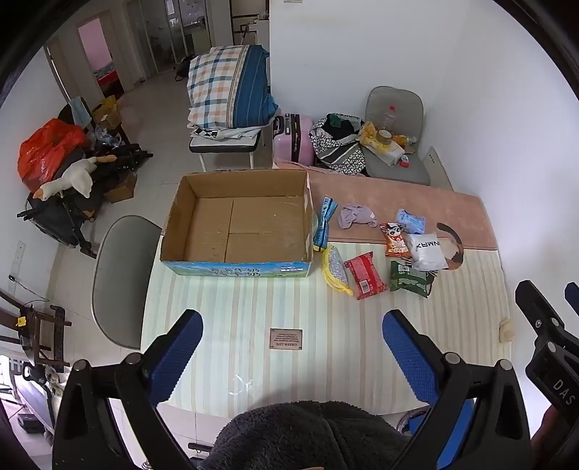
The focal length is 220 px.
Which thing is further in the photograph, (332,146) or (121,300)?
(332,146)

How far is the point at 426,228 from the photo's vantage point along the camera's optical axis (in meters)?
0.608

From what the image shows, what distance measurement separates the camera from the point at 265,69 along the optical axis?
935 millimetres

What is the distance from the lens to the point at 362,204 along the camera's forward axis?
2.084 feet

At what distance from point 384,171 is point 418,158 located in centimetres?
31.9

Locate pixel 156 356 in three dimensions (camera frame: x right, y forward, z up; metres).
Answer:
(-0.050, 0.067, -0.044)

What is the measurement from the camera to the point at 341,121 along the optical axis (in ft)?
3.695

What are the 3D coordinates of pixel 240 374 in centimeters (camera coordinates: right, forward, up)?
(-10.6, 44.2, -30.1)

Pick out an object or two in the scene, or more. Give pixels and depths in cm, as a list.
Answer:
- striped cream table mat (290, 307): 51.0 cm

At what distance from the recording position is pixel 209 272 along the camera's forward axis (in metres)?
0.499

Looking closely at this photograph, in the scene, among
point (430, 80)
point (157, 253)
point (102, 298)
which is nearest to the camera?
point (102, 298)

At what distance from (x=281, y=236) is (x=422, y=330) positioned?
1.506 ft

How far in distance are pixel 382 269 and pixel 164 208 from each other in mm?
1463

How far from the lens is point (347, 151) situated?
1.118 meters

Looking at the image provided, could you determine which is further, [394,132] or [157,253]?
[394,132]

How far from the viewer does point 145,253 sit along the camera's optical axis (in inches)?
21.16

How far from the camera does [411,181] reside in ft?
3.442

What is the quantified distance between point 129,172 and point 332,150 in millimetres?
1566
